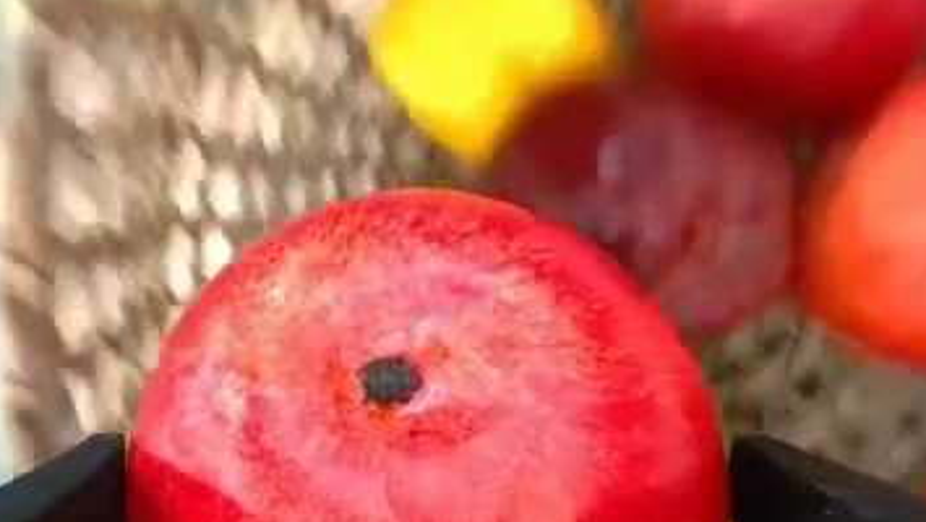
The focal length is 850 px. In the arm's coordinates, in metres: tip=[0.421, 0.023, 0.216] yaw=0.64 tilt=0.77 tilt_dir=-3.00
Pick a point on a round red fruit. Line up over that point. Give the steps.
Round red fruit: pixel (429, 484)
Going straight down, the gripper lands at: (443, 466)
Error right in the picture ≈ 0.013 m
Error up in the picture ≈ 0.002 m
Picture right, in the arm's axes = (cos(yaw), sin(yaw)) = (cos(0.64), sin(0.64)) = (0.802, 0.597)
Picture up, in the arm's axes = (-sin(yaw), cos(yaw)) = (-0.597, 0.802)
Move = error right · picture right + error up · picture up = 0.013 · (0.802, 0.597) + 0.002 · (-0.597, 0.802) = (0.009, 0.009) m
New position = tip + move = (0.421, 0.023) + (0.009, 0.009) = (0.430, 0.032) m
Length of the move = √(0.009² + 0.009²) = 0.013 m
Lined up before the move (within 0.02 m)? 0.013 < 0.02, so yes
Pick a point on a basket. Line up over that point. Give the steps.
Basket: pixel (178, 110)
Going straight down, the gripper lands at: (443, 466)
Error right in the picture ≈ -0.126 m
Error up in the picture ≈ 0.072 m
Picture right, in the arm's axes = (cos(yaw), sin(yaw)) = (cos(0.64), sin(0.64)) = (0.802, 0.597)
Picture up, in the arm's axes = (-sin(yaw), cos(yaw)) = (-0.597, 0.802)
Move = error right · picture right + error up · picture up = -0.126 · (0.802, 0.597) + 0.072 · (-0.597, 0.802) = (-0.144, -0.017) m
New position = tip + move = (0.421, 0.023) + (-0.144, -0.017) = (0.277, 0.006) m
Length of the move = √((-0.144)² + (-0.017)²) = 0.145 m
Lined up before the move (within 0.02 m)? 0.145 ≥ 0.02, so no
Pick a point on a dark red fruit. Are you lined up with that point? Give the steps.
Dark red fruit: pixel (632, 160)
Going straight down, the gripper lands at: (443, 466)
Error right in the picture ≈ -0.016 m, ignoring height (the point only appears right of the landing spot because of the viewpoint)
Error up in the picture ≈ 0.053 m
Picture right, in the arm's axes = (cos(yaw), sin(yaw)) = (cos(0.64), sin(0.64)) = (0.802, 0.597)
Picture up, in the arm's axes = (-sin(yaw), cos(yaw)) = (-0.597, 0.802)
Move = error right · picture right + error up · picture up = -0.016 · (0.802, 0.597) + 0.053 · (-0.597, 0.802) = (-0.044, 0.033) m
New position = tip + move = (0.421, 0.023) + (-0.044, 0.033) = (0.377, 0.056) m
Length of the move = √((-0.044)² + 0.033²) = 0.055 m
Lined up (within 0.02 m)? 0.055 ≥ 0.02, so no
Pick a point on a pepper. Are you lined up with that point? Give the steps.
Pepper: pixel (491, 30)
Going straight down, the gripper lands at: (443, 466)
Error right in the picture ≈ -0.071 m, ignoring height (the point only appears right of the landing spot because of the viewpoint)
Error up in the picture ≈ 0.101 m
Picture right, in the arm's axes = (cos(yaw), sin(yaw)) = (cos(0.64), sin(0.64)) = (0.802, 0.597)
Picture up, in the arm's axes = (-sin(yaw), cos(yaw)) = (-0.597, 0.802)
Move = error right · picture right + error up · picture up = -0.071 · (0.802, 0.597) + 0.101 · (-0.597, 0.802) = (-0.117, 0.039) m
New position = tip + move = (0.421, 0.023) + (-0.117, 0.039) = (0.304, 0.062) m
Length of the move = √((-0.117)² + 0.039²) = 0.123 m
Lined up (within 0.02 m)? 0.123 ≥ 0.02, so no
